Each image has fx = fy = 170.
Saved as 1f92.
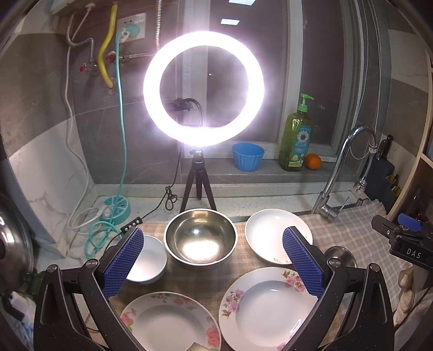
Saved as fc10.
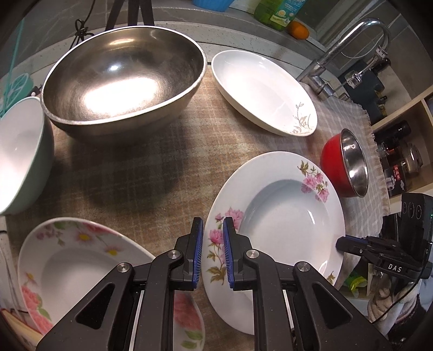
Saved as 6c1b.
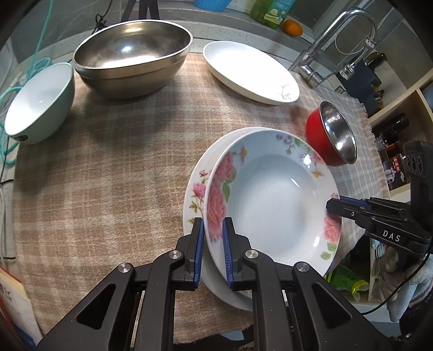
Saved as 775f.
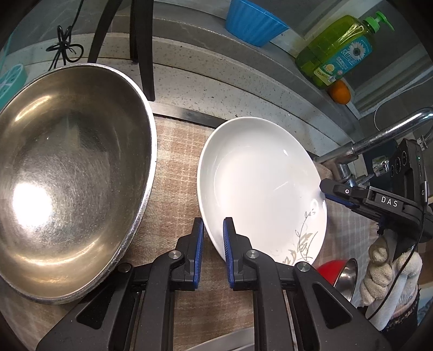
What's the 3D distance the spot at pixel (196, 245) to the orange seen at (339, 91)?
45.1cm
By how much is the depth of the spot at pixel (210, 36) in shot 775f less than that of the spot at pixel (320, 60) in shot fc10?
5.2cm
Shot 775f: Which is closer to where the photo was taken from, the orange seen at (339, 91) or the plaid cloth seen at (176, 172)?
the plaid cloth
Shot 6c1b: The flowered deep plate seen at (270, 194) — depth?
17.3cm
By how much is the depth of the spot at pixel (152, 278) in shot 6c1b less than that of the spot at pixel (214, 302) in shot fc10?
4.5cm
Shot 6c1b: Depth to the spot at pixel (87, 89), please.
15.9cm
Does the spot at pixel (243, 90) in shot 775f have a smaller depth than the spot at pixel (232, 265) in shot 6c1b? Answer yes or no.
no
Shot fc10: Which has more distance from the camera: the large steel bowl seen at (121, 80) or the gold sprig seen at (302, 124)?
the gold sprig
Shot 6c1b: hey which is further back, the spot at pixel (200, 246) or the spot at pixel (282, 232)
the spot at pixel (282, 232)
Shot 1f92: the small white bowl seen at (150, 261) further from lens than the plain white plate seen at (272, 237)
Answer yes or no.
no
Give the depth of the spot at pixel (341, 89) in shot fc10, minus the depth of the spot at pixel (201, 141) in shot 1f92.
7.5cm
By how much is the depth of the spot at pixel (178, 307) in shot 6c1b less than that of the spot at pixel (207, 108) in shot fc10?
6.1cm
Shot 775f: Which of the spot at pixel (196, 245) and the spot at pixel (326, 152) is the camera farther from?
the spot at pixel (326, 152)
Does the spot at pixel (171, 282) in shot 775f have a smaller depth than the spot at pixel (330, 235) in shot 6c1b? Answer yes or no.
yes
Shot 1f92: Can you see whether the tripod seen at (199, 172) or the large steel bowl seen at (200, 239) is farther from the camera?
the tripod
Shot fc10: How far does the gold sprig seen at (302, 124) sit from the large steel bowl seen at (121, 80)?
24.7cm
